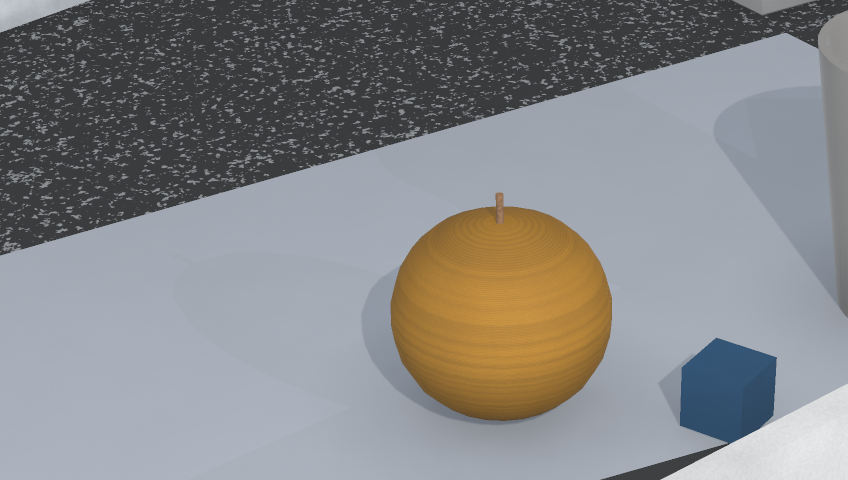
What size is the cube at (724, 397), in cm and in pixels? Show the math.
Real size ≈ 3.1 cm
Endpoints: (712, 436), (742, 346)
Size in the image = √((742 - 712)² + (436 - 346)²) = 95 px
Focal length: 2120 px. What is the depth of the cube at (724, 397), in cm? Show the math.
Distance = focal length · real size / size in the image = 2120 · 3.1 / 95 = 69.2 cm
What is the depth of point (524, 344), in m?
0.66
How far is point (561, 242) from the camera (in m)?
0.67
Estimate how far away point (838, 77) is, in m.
0.70
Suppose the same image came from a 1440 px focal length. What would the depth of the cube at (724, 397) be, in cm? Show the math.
Distance = focal length · real size / size in the image = 1440 · 3.1 / 95 = 47.0 cm
